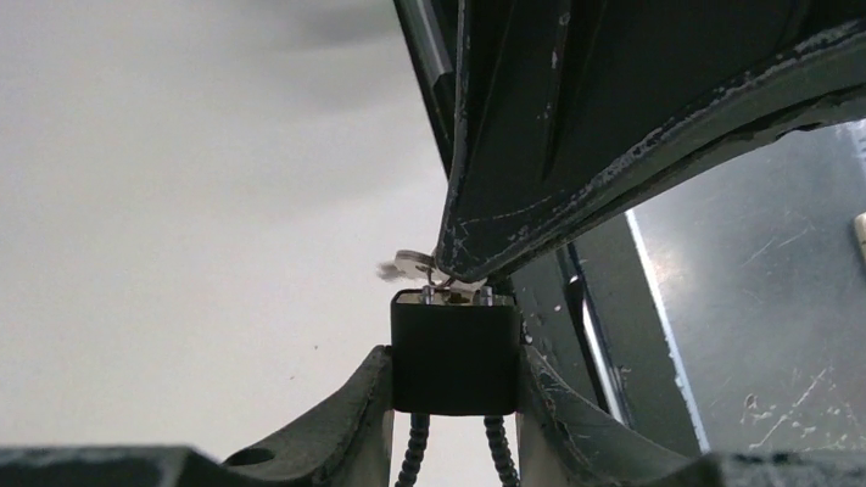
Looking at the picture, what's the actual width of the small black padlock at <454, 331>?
approx. 0.033 meters
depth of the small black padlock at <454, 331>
approx. 0.132 meters
